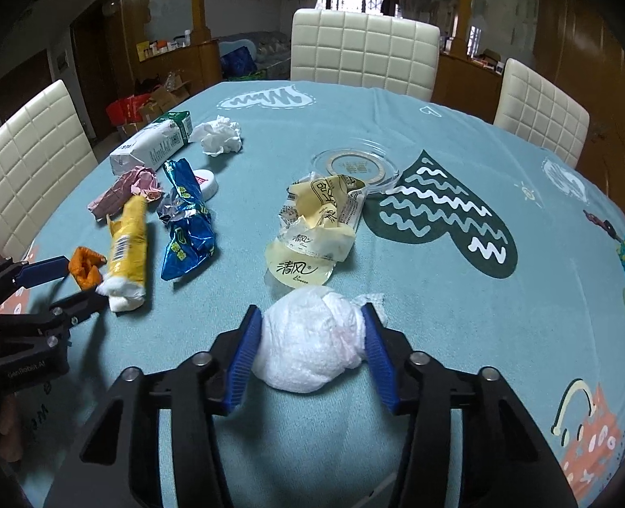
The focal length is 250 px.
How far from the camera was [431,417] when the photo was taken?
0.163ft

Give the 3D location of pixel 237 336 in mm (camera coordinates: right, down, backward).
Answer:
(-29, 32, -90)

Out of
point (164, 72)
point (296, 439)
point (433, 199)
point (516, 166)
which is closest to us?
point (296, 439)

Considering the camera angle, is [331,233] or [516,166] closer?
[331,233]

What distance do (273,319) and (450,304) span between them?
10.8cm

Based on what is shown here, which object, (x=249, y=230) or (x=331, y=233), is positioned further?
(x=249, y=230)

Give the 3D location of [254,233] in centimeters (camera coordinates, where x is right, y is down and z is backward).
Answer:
(-4.0, -1.4, -16.9)

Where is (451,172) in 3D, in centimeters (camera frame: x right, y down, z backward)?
(15.2, -8.9, -23.3)

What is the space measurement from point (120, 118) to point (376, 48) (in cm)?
251.9

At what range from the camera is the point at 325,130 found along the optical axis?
0.28 meters

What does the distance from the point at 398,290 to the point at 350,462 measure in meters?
0.10

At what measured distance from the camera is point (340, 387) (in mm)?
110

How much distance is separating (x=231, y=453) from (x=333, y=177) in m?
0.16

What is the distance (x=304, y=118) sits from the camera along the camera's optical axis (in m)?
0.30

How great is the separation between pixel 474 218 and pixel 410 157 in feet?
0.33

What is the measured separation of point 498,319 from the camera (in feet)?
0.43

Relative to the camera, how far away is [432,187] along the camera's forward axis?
212mm

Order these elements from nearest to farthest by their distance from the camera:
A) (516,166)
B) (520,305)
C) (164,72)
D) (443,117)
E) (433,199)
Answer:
(520,305) → (433,199) → (516,166) → (443,117) → (164,72)

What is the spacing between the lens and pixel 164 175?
218 millimetres

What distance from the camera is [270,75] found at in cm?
253.7

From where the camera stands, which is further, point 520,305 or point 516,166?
point 516,166

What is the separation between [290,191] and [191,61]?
2322 millimetres

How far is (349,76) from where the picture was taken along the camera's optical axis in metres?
0.54
